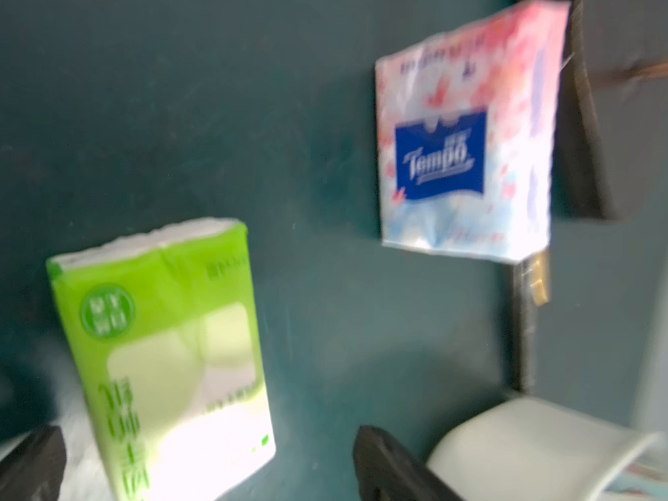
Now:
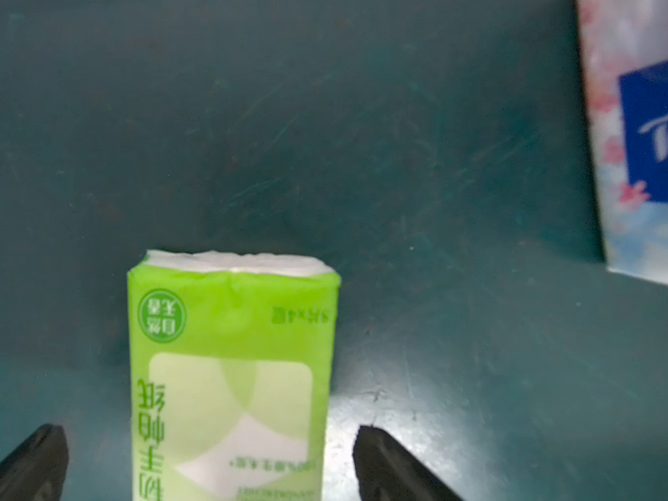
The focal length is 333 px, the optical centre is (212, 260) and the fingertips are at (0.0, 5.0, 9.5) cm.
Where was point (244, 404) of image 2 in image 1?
[203, 358]
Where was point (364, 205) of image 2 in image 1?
[266, 189]
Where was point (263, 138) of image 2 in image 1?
[196, 121]
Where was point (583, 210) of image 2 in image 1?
[373, 205]
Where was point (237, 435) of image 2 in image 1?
[203, 387]
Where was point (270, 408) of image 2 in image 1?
[222, 351]
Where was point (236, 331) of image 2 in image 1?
[182, 298]
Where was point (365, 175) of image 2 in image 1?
[268, 166]
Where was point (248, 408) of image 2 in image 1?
[207, 359]
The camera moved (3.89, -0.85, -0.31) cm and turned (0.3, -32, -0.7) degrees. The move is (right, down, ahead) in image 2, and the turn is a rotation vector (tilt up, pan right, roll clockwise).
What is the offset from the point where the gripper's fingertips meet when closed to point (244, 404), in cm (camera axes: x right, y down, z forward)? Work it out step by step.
In image 1: (203, 358)
Lens distortion: small
Corrected for the turn = (203, 358) rotated by (-0.3, 32, 0.7) degrees = (406, 377)
Disparity in x = 406 - 244 = 162 px
Pixels from centre = 406 - 212 = 194 px
Depth = (focal length × move right - pixels from centre × move ahead) / disparity = (333 × 3.89 - 194 × (-0.31)) / 162 = (1295.37 - (-60.14)) / 162 = 1355.51 / 162 = 8.4 cm
Right of the camera ≈ 0.8 cm
Down from the camera ≈ 3.4 cm
From the fingertips = (right, down, depth) - fingertips = (0.8, 3.4, 8.4) - (0.0, 5.0, 9.5) = (0.8, -1.6, -1.1) cm
Between the fingers? no
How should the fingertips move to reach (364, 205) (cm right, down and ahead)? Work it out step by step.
In image 1: (266, 189)
Lens distortion: small
Corrected for the turn = (266, 189) rotated by (-0.3, 32, 0.7) degrees = (505, 171)
Disparity in x = 505 - 364 = 141 px
Pixels from centre = 505 - 212 = 293 px
Depth = (focal length × move right - pixels from centre × move ahead) / disparity = (333 × 3.89 - 293 × (-0.31)) / 141 = (1295.37 - (-90.83)) / 141 = 1386.2 / 141 = 9.8 cm
Right of the camera = (x - centre x) × depth / focal length = (364 - 212) × 9.8 / 333 = 4.5 cm
Down from the camera = (y - centre y) × depth / focal length = (205 - 260) × 9.8 / 333 = -1.6 cm
From the fingertips = (right, down, depth) - fingertips = (4.5, -1.6, 9.8) - (0.0, 5.0, 9.5) = (4.5, -6.6, 0.3) cm
Between the fingers? no
